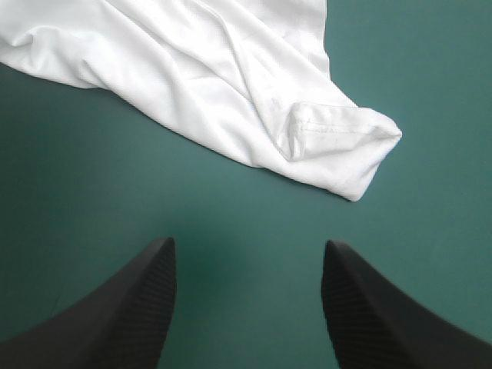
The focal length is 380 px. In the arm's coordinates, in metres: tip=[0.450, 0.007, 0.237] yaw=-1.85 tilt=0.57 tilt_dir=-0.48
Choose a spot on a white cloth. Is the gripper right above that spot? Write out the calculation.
White cloth: at (231, 73)
Going straight down, the gripper lands at: (218, 252)
Offset right in the image ≈ 0.005 m
Offset up in the image ≈ 0.134 m
Image right, in the arm's axes = (cos(yaw), sin(yaw)) = (cos(-1.85), sin(-1.85)) = (-0.276, -0.961)
Image up, in the arm's axes = (-sin(yaw), cos(yaw)) = (0.961, -0.276)
Move = offset right × image right + offset up × image up = 0.005 × (-0.276, -0.961) + 0.134 × (0.961, -0.276) = (0.127, -0.042) m
Target = tip + move = (0.450, 0.007) + (0.127, -0.042) = (0.577, -0.035) m
Length of the move = √(0.127² + (-0.042)²) = 0.134 m
Lined up (within 0.02 m)? 0.134 ≥ 0.02, so no
